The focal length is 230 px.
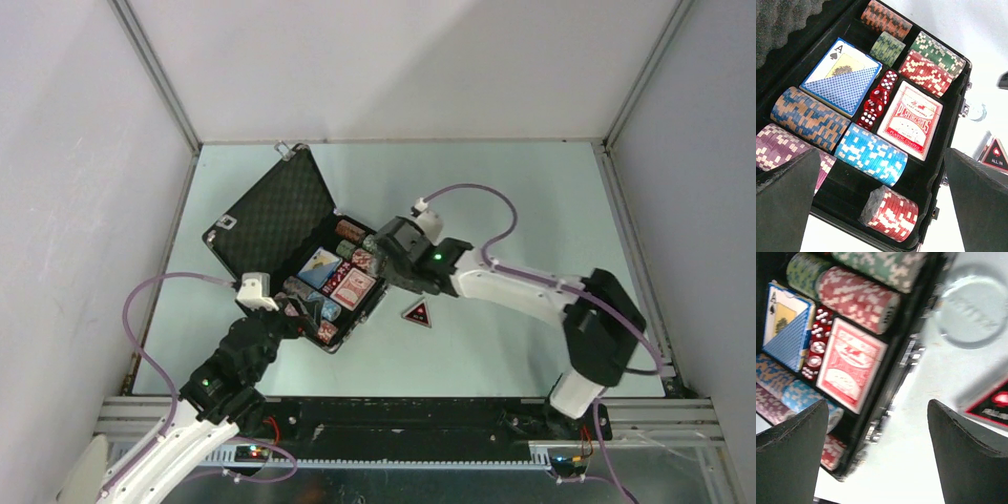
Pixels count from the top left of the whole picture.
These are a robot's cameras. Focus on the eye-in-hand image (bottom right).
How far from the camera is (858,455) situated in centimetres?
26.3

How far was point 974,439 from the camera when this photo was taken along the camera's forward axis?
83 mm

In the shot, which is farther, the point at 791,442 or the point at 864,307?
the point at 864,307

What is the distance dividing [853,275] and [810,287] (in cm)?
4.6

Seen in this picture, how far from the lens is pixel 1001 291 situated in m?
0.190

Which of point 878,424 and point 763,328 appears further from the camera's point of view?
point 763,328

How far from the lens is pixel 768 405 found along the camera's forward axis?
11.84 inches

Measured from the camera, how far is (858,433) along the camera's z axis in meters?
0.250

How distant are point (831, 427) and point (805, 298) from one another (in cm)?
15.6

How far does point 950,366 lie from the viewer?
22.9 centimetres

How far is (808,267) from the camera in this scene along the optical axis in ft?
0.698

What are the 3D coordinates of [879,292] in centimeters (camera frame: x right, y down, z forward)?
(-0.2, -7.3, 19.3)

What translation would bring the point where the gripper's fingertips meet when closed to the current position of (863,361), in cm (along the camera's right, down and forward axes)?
(-1.6, -3.5, 8.7)

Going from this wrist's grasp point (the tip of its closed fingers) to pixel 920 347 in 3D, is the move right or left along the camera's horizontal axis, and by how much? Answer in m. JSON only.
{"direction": "right", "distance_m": 0.037}

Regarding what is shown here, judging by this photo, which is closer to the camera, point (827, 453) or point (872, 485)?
point (827, 453)

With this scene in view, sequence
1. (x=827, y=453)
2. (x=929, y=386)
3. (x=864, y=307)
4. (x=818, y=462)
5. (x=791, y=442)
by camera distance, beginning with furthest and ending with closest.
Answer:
(x=827, y=453), (x=929, y=386), (x=864, y=307), (x=818, y=462), (x=791, y=442)

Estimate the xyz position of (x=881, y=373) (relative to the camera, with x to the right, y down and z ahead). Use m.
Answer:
(0.000, -0.004, 0.213)

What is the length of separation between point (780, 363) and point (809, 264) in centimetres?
13.5

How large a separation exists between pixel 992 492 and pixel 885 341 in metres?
0.170

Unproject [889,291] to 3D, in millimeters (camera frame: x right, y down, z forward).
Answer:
(7, -76, 198)

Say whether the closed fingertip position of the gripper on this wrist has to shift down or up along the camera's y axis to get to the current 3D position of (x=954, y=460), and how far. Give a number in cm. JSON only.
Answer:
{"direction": "down", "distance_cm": 1.8}

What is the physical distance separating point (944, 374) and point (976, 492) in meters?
0.166

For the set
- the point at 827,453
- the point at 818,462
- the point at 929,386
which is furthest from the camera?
the point at 827,453

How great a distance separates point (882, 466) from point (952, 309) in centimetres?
21.6

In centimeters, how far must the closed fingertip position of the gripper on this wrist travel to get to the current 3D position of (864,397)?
10.0

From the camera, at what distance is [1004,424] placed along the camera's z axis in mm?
215

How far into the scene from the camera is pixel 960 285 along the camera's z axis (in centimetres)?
20.3
